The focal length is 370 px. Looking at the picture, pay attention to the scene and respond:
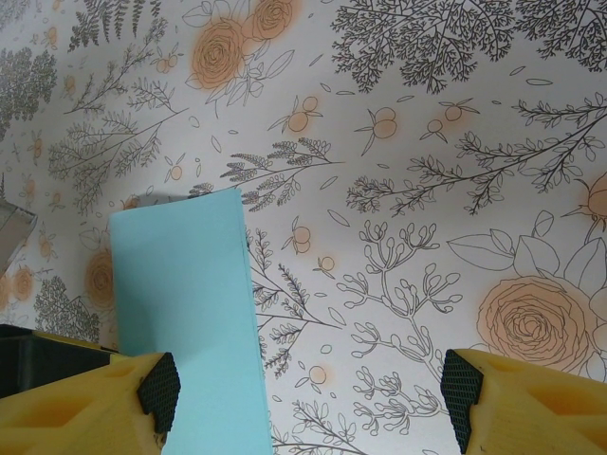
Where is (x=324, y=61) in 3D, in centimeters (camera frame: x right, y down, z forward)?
(1.0, -8.6, 19.2)

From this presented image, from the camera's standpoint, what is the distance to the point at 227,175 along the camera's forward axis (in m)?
0.216

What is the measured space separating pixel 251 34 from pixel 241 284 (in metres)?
0.145

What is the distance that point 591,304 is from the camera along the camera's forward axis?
134 mm

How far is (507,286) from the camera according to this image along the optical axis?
0.482 feet

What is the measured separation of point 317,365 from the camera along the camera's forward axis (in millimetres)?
182

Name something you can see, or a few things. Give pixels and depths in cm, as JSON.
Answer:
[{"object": "paper", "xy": [185, 313], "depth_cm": 22.2}]

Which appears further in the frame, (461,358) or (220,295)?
(220,295)

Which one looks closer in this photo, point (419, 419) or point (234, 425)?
point (419, 419)

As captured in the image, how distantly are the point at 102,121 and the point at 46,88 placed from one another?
0.090 m

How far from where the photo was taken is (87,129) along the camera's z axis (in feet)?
0.926

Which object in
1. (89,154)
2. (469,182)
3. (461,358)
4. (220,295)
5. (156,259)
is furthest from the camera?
(89,154)

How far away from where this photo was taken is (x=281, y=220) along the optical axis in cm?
19.7

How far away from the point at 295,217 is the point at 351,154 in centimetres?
4.3

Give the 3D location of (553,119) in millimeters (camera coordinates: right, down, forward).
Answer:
(97, -42, 144)

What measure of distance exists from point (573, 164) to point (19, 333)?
0.288m

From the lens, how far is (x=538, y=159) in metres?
0.145

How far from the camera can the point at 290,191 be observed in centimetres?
19.6
